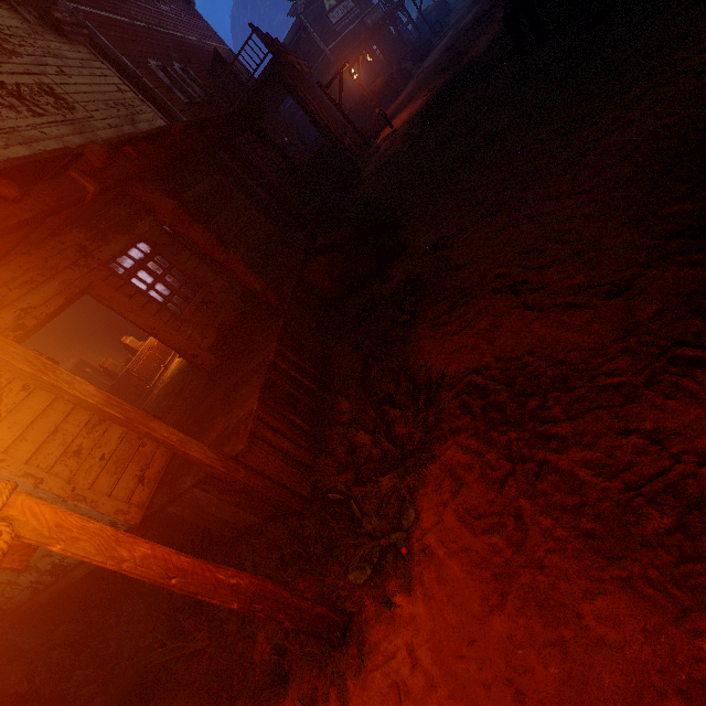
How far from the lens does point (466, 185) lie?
19.3 feet

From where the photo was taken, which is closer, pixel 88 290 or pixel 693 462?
pixel 693 462

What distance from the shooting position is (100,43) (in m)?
10.2

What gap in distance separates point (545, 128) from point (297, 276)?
172 inches

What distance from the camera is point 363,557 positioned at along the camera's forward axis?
9.19 ft

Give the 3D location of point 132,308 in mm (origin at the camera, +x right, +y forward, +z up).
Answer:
(-3456, 5543, 702)

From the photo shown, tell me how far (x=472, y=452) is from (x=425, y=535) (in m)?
0.69

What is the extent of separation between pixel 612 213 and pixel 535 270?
0.76 metres

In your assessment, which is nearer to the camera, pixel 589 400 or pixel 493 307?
pixel 589 400

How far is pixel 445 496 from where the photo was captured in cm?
262

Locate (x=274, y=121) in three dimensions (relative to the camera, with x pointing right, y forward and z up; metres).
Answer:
(-4.56, 20.39, 13.35)

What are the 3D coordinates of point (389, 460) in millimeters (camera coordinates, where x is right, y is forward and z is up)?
(307, 2936, -894)

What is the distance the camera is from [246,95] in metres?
13.4

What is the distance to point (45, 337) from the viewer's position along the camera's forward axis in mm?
12172

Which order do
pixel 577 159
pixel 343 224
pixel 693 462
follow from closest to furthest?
pixel 693 462 → pixel 577 159 → pixel 343 224

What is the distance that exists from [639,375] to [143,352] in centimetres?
1254

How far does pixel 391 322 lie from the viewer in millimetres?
4723

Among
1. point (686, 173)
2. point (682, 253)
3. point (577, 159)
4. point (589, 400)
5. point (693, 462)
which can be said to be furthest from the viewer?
point (577, 159)

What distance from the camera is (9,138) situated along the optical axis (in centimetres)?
570

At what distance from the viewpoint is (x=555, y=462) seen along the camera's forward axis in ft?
7.31

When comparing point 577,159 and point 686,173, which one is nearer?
point 686,173

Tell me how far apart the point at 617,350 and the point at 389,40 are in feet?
127

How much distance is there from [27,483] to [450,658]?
4.13 meters
